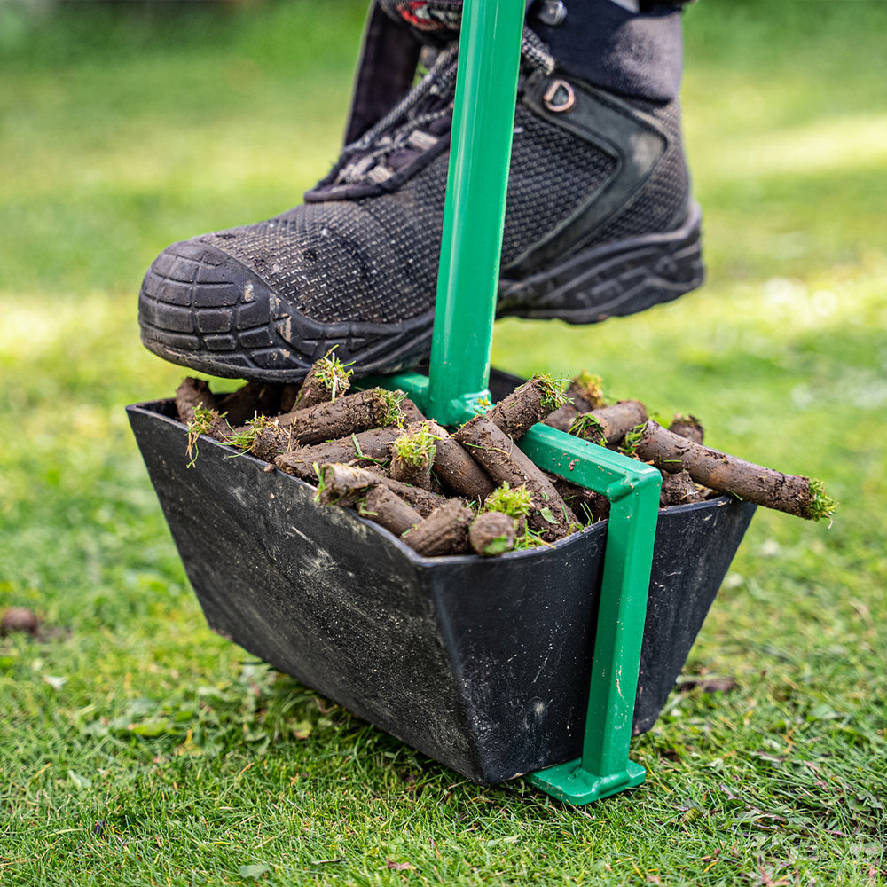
Next, the distance between the soil plug at 732,473 and the boot sole at 410,342. A rough figure will do. Answer in a sentence. The 3D distance between the soil plug at 732,473 and the boot sole at 410,342 comes to 18 cm.
From where this photo was taken, how far away is the soil plug at 732,473? A rough figure will do. Answer in a sentence. Relative to the camera, the soil plug at 732,473 sits at a depth of 73 cm.
how far is the black plastic collection tray at 425,614 from the green painted metal bracket at 613,611 in real life
A rough figure will do. Answer in a sentence. The real-world distance between the green painted metal bracket at 613,611 and the black plastic collection tray at 425,614 is approximately 9 cm.
From the spot at 875,490, how far is the spot at 477,373? A rough figure will do. Answer in a sentence. Measured in 3D, the distance from the spot at 875,490 to the spot at 477,373 is 46 cm.
Find the depth of the black plastic collection tray. A rough figure will do. Answer in a sentence. Measured from the camera, the black plastic collection tray is 66 cm away.
